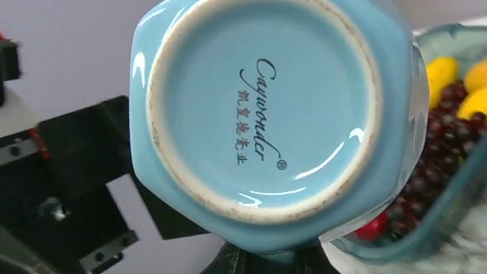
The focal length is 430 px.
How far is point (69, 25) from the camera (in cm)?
72.4
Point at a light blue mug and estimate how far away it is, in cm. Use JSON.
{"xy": [278, 90], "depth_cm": 8.7}
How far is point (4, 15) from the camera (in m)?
0.67
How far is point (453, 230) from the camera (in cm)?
55.6
